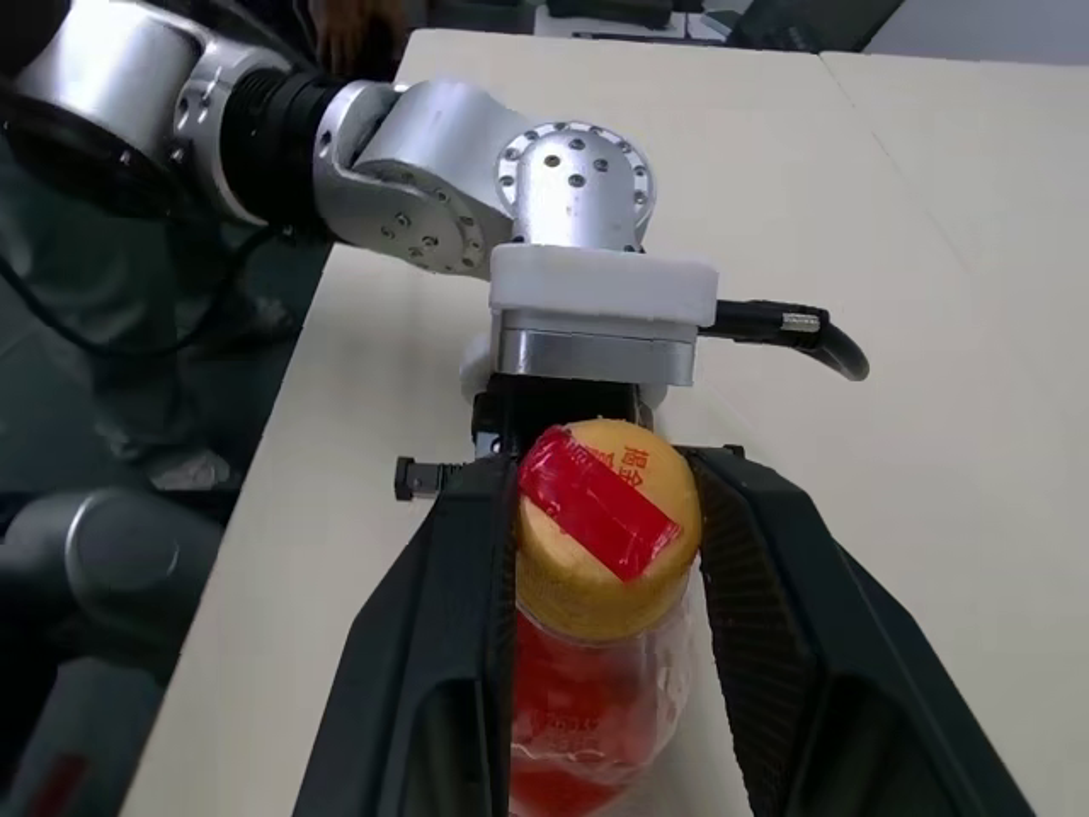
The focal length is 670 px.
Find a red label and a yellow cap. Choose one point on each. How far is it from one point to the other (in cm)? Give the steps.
Red label: pixel (596, 502), depth ~ 8.9 cm
Yellow cap: pixel (569, 591), depth ~ 8.8 cm
Difference in the image plane ~ 1.2 cm
Depth difference = 8.9 - 8.8 = 0.1 cm
Straight-line distance = sqrt(difference in the image plane**2 + depth difference**2) = sqrt(1.2**2 + 0.1**2) = 1.2 cm
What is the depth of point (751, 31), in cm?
96.1
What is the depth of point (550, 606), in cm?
9.2
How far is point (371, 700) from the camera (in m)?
0.059
